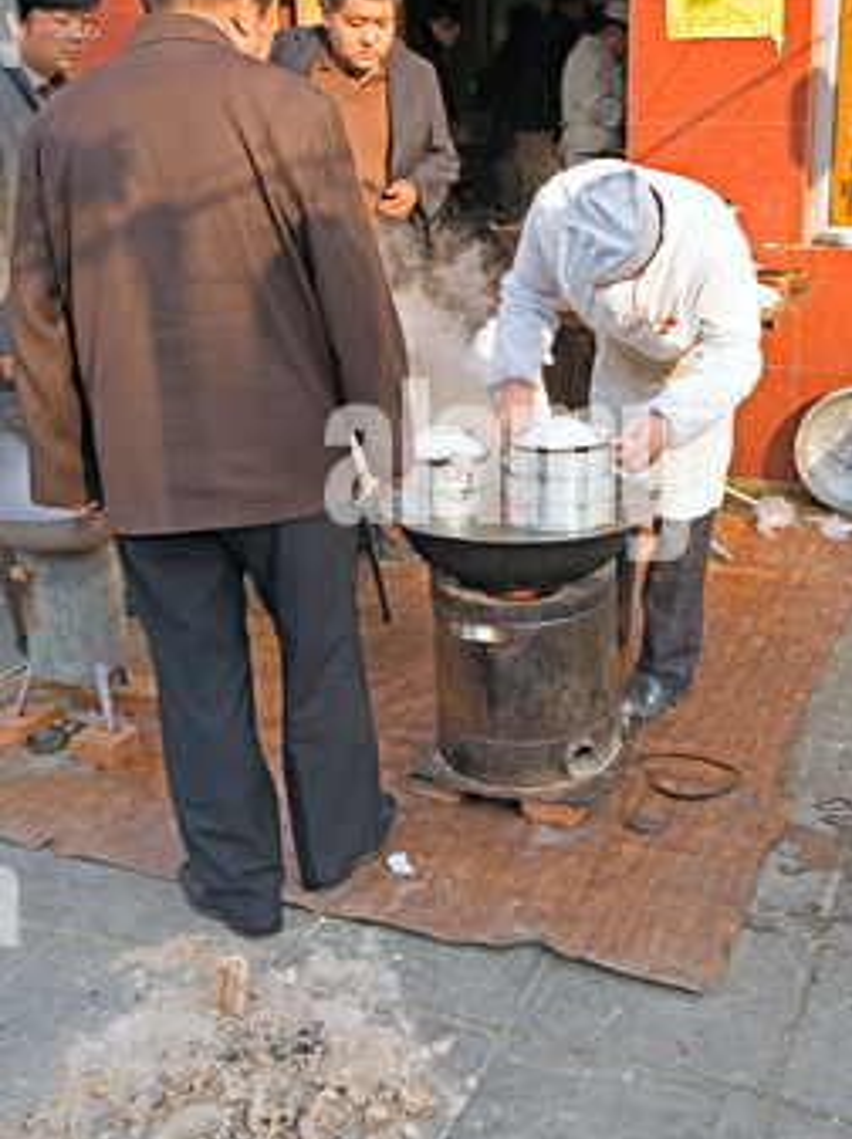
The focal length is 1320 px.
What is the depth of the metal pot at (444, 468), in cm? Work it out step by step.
Endpoints: (402, 488), (501, 488)
Real size ≈ 27.3 cm
Size in the image = 501 − 402 = 99 px
Distance = focal length × real size ÷ size in the image = 1320 × 27.3 ÷ 99 = 364.0 cm
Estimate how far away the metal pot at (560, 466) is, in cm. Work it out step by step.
Endpoints: (560, 414), (560, 534)
Real size ≈ 32.0 cm
Size in the image = 534 − 414 = 120 px
Distance = focal length × real size ÷ size in the image = 1320 × 32.0 ÷ 120 = 352.0 cm
